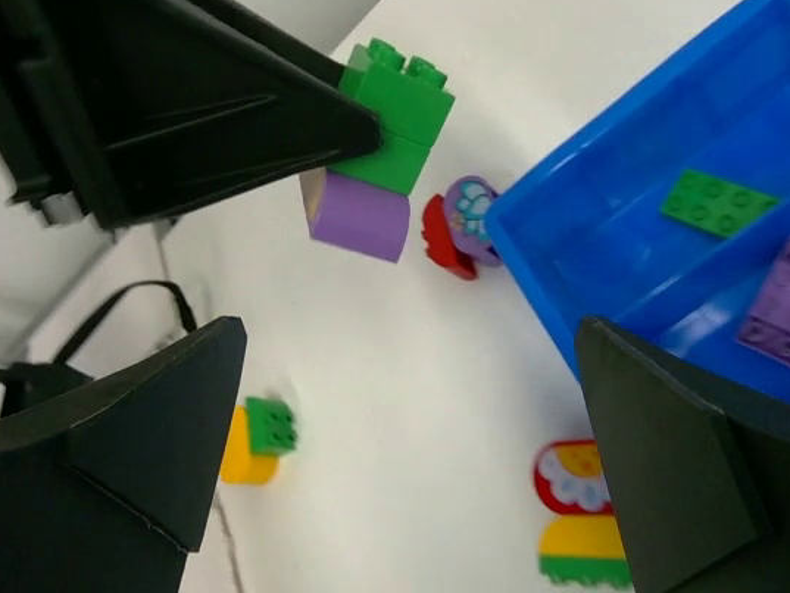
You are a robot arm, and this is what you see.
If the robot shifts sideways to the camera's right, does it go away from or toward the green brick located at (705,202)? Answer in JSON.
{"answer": "toward"}

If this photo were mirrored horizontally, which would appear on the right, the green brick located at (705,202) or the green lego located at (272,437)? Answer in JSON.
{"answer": "the green lego"}

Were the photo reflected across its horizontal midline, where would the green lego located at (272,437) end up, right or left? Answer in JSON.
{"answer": "left"}

